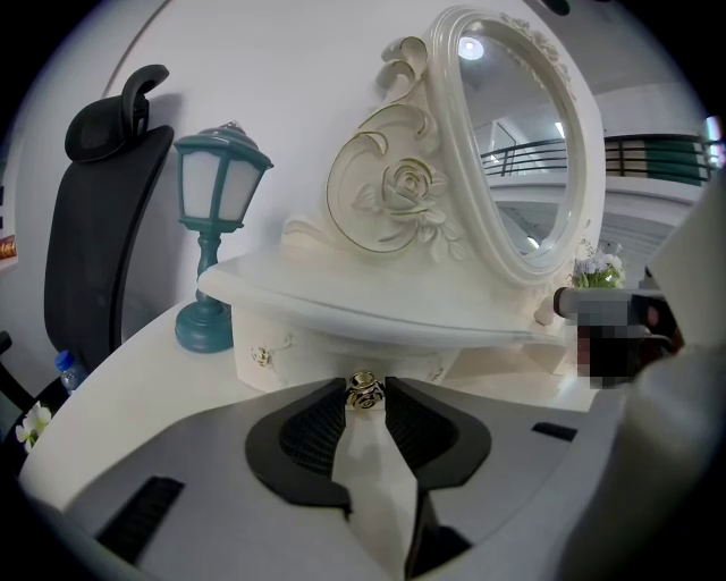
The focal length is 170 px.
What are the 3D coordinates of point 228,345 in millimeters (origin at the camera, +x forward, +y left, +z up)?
(134, 127, -53)

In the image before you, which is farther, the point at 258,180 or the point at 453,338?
the point at 258,180

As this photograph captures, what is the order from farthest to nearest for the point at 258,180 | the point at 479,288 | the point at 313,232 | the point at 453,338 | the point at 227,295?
the point at 479,288
the point at 313,232
the point at 258,180
the point at 453,338
the point at 227,295

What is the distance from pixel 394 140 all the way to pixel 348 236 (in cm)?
12.6

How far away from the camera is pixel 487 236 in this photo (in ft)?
0.667

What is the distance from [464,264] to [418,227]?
98 millimetres

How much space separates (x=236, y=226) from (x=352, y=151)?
0.448 ft

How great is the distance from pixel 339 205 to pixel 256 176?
86mm

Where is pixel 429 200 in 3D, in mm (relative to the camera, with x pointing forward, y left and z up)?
(187, -81, 109)

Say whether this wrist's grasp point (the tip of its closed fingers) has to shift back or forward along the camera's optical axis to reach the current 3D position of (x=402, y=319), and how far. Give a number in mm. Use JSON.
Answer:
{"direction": "back", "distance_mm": 30}

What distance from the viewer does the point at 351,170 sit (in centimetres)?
15.9

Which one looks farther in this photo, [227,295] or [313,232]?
[313,232]

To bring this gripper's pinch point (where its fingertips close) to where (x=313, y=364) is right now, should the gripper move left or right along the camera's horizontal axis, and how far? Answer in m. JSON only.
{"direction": "left", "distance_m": 0.039}

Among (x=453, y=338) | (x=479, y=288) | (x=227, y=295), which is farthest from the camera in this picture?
(x=479, y=288)

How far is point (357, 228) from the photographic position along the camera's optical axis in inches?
7.24

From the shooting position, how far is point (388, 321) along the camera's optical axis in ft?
0.255

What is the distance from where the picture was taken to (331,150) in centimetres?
15.5

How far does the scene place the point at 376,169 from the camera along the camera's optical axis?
0.162 metres

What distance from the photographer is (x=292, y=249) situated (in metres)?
0.185

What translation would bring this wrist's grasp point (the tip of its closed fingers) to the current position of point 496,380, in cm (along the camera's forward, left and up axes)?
(9.1, -19.3, -8.4)

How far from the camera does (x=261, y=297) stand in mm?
70

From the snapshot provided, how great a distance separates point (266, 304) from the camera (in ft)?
0.229

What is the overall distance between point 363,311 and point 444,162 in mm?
216

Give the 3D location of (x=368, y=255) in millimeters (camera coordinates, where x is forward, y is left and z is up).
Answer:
(200, -7, 40)

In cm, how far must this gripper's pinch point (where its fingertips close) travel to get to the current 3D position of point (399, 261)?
14.1

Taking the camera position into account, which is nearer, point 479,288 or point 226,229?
point 226,229
